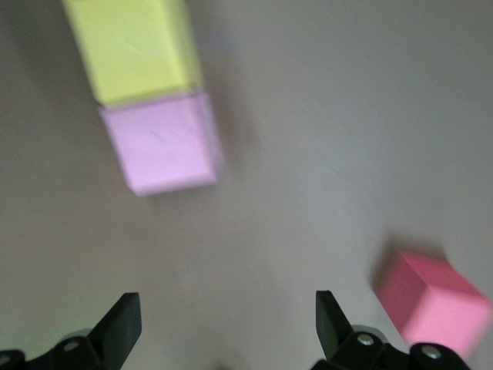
If I exchange the positions of the pink block located at (430, 302) and the yellow block located at (135, 44), which way does the pink block located at (430, 302) travel in this photo, left or right? -> left
If an object sitting exactly at the photo's centre swapped places with the pink block located at (430, 302), which way would that object move, left or right? -> right
If objects were handed over in order from the top of the image to the bottom, which of the pink block located at (430, 302) or the yellow block located at (135, 44) would be handed over first? -> the yellow block
If y grows downward from the top of the photo, does the pink block located at (430, 302) have a bigger y than the yellow block located at (135, 44)? -> yes
